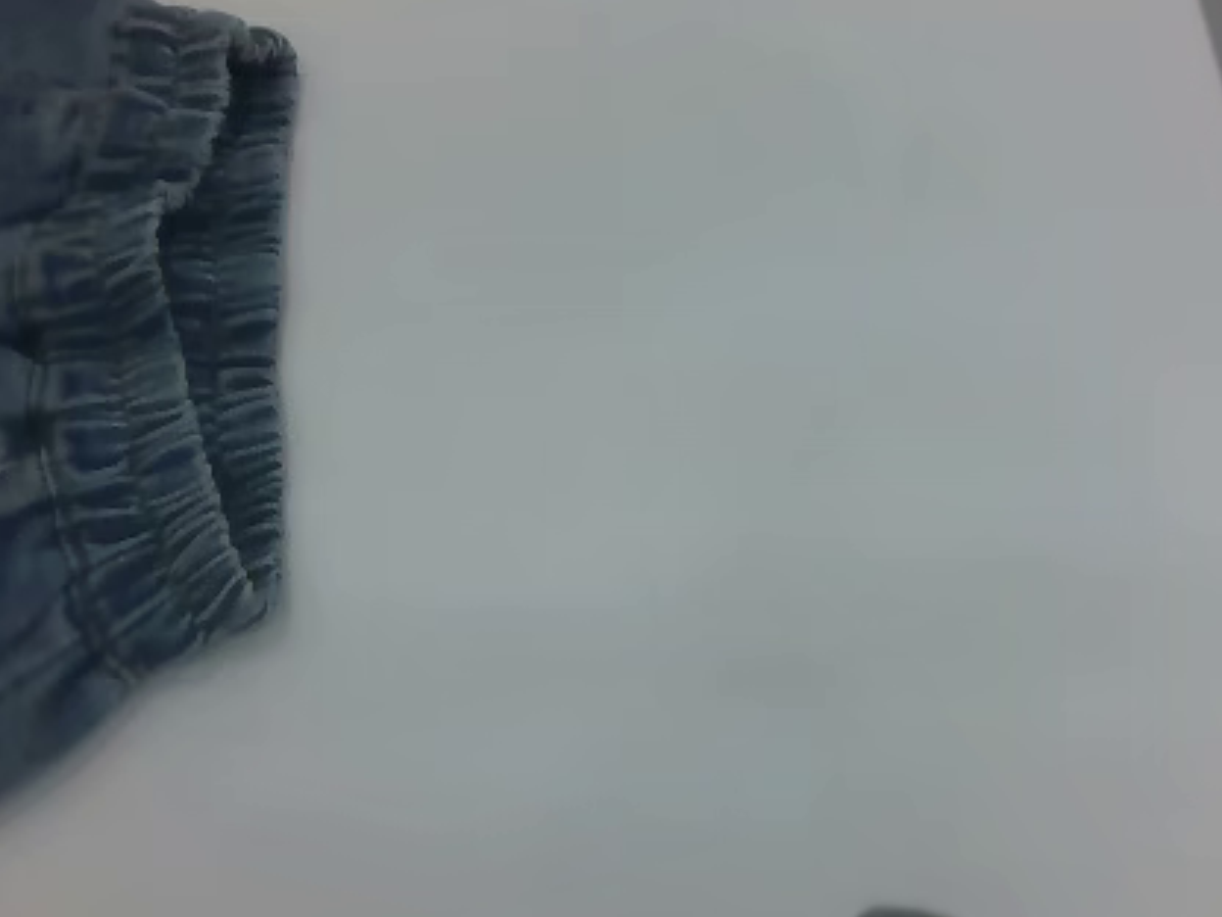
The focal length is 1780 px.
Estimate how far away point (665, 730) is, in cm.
46.5
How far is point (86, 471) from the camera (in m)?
0.498
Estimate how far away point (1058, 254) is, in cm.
54.8
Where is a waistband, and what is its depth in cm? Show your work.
Pixel: (168, 333)
Edges: (32, 337), (273, 344)
Size in pixels = √((273 − 32)² + (344 − 337)²) = 241 px
Actual size ≈ 6.9 cm
Distance from the camera = focal length × actual size ÷ size in pixels = 1780 × 6.9 ÷ 241 = 51.0 cm
